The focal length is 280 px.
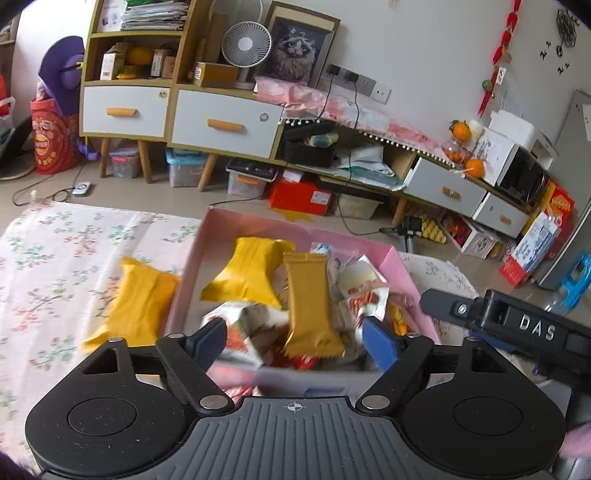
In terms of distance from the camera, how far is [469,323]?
13.1 centimetres

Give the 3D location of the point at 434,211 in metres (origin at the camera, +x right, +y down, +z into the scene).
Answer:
(0.786, -0.253, 1.420)

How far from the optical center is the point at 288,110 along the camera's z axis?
2.676 ft

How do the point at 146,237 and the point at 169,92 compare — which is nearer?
the point at 146,237

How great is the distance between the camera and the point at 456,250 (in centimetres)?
130.7

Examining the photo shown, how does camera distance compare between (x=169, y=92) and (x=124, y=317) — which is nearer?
(x=124, y=317)

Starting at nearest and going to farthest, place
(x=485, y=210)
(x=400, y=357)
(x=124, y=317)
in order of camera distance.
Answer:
(x=400, y=357)
(x=124, y=317)
(x=485, y=210)

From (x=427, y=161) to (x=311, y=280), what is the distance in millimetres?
966

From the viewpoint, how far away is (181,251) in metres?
0.301

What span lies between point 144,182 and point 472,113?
1.587 metres

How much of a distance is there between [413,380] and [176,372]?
0.071m

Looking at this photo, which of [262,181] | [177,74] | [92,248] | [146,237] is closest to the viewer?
[92,248]

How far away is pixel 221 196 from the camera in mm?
1018

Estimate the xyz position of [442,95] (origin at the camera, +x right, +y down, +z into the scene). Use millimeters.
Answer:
(709, -778, 1034)

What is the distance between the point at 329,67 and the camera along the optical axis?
93.7 centimetres

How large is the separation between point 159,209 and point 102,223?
62.8 cm

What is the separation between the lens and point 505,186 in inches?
41.35

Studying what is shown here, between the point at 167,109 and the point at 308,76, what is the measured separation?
57.5 cm

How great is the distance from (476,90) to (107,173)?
178.0 cm

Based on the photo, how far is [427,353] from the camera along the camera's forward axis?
0.272 ft

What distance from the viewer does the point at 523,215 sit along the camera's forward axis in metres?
1.162

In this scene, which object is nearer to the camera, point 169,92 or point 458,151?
point 169,92

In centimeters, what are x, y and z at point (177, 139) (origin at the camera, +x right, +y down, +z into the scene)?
(-40.9, -40.2, 83.0)
